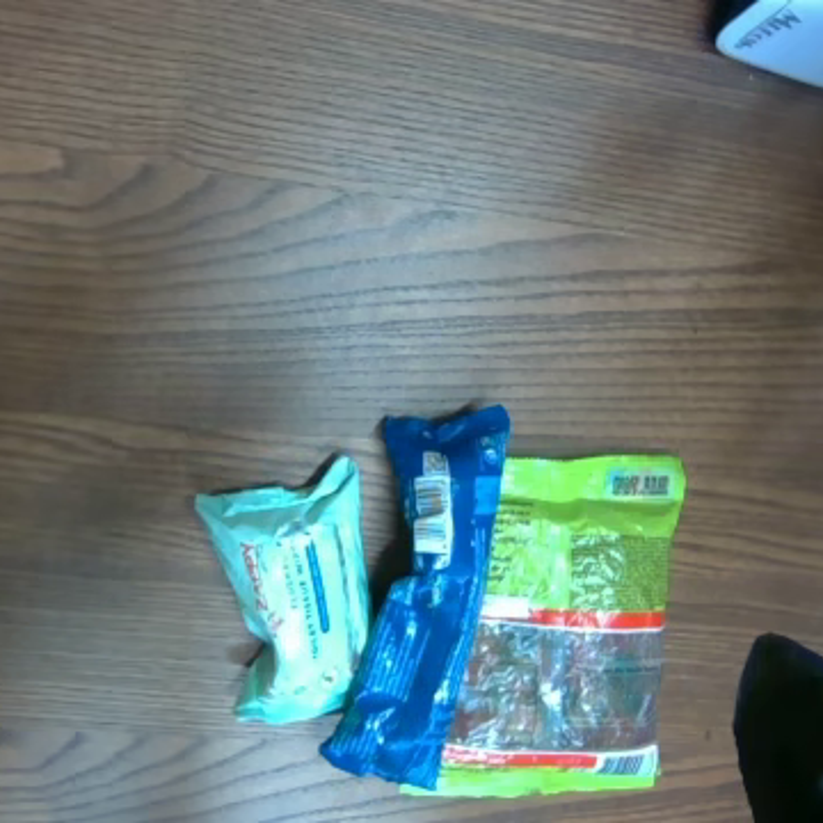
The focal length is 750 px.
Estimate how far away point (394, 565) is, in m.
0.386
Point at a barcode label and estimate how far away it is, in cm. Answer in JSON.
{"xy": [634, 483], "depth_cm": 39.1}
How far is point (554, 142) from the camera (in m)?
0.368
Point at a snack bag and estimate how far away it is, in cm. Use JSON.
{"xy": [282, 529], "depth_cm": 34.2}
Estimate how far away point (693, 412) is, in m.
0.398
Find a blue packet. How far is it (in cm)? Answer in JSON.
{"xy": [385, 744], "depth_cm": 35.7}
